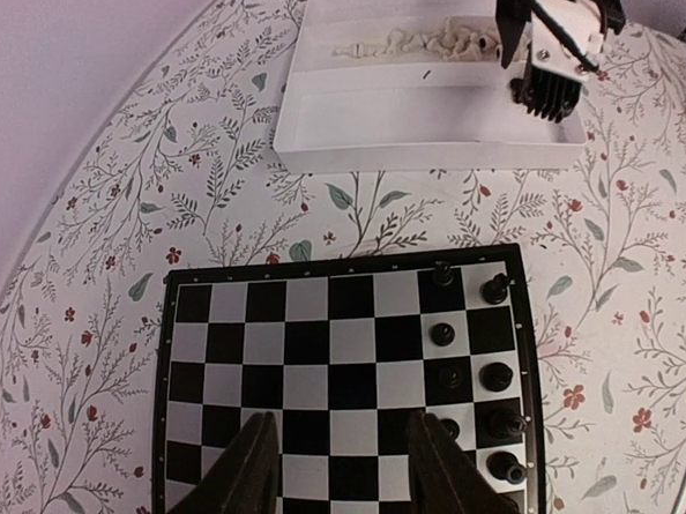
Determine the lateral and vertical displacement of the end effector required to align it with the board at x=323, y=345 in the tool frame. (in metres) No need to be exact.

To center the board at x=323, y=345 on the tool axis, the gripper moves 0.01 m left and 0.10 m down.

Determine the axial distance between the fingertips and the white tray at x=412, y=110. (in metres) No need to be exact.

The white tray at x=412, y=110: 0.31 m.

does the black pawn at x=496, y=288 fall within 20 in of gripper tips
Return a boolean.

True

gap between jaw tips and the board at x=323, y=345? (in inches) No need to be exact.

It measures 7 in.

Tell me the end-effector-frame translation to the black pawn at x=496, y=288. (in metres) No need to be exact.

Go 0.10 m right, 0.05 m down and 0.14 m forward.

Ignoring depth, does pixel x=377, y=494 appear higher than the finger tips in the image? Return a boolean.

False.

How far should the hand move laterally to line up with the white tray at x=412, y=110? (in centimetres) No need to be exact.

For the white tray at x=412, y=110: 7 cm right.

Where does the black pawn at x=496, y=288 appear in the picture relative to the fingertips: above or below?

In the picture, the black pawn at x=496, y=288 is above the fingertips.

